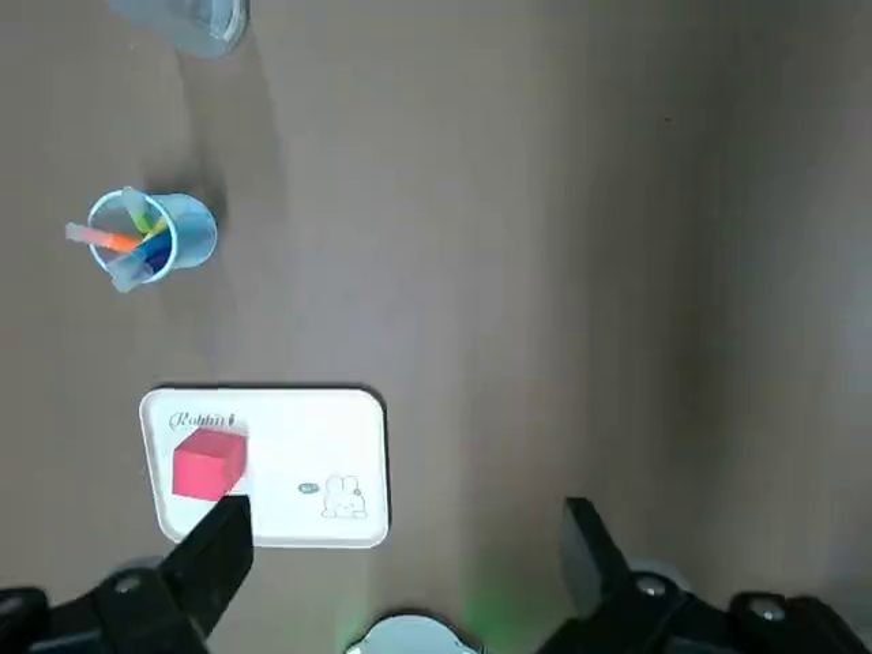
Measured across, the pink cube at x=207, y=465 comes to eight centimetres.
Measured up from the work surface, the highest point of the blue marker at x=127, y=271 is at eleven centimetres.
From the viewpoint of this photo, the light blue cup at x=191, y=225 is fifty-five centimetres away.
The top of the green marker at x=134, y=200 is nine centimetres above the work surface.
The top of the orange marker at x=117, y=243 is eleven centimetres above the work surface.
